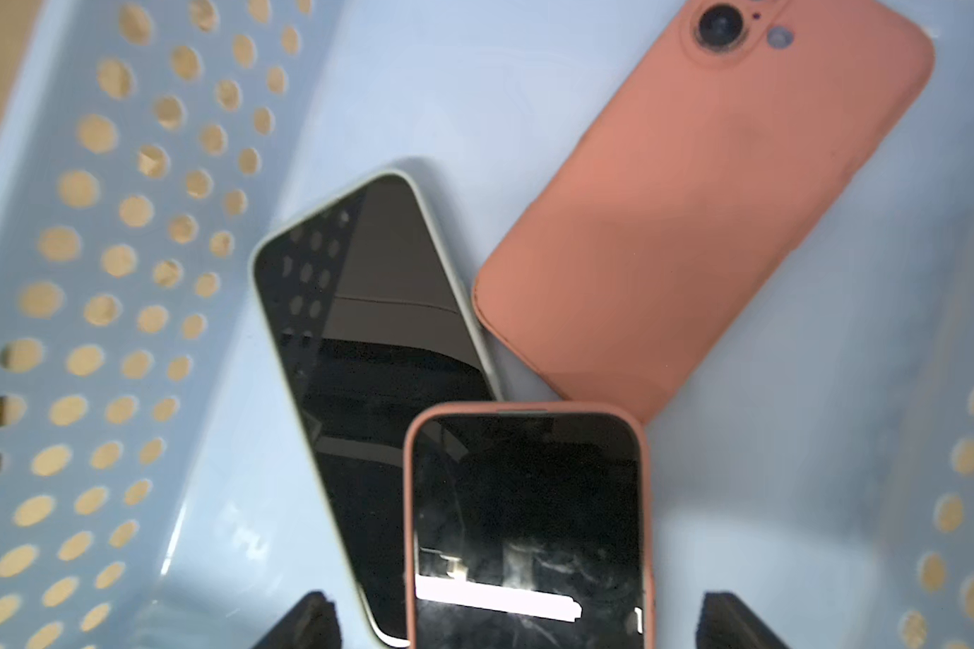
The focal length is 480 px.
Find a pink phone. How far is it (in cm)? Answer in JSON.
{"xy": [698, 205], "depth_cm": 15.3}
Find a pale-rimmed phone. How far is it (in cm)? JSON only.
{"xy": [361, 359], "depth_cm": 17.2}
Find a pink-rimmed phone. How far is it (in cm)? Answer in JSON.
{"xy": [526, 579], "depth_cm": 14.7}
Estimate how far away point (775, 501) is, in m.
0.15
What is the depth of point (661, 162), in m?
0.16
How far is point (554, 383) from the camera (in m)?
0.16
